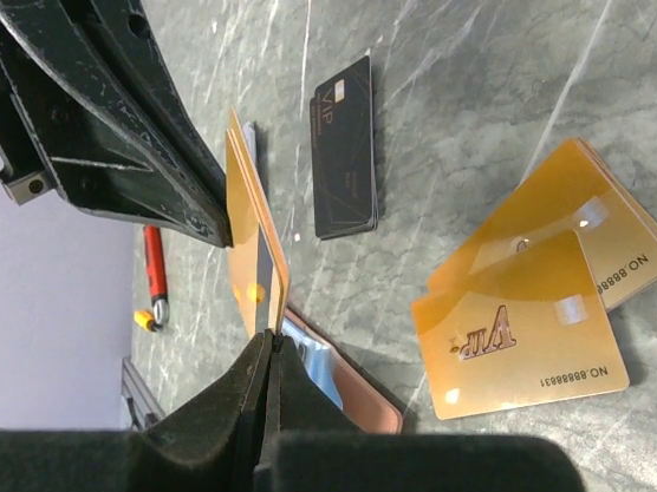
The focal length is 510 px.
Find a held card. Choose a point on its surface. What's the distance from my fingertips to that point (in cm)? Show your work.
Where the fingertips would meet: pixel (273, 345), depth ≈ 14.9 cm
Held card: pixel (343, 146), depth ≈ 28.3 cm
Ahead = object depth − fingertip depth = 28.3 − 14.9 = 13.4 cm
Right of the fingertips ≈ 3.4 cm
Down from the fingertips ≈ -9.3 cm
Distance = √(ahead² + right² + down²) = √(13.4² + 3.4² + (-9.3)²) = 16.7 cm
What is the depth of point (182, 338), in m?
0.57
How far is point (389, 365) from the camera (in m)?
0.26
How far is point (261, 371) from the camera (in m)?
0.11
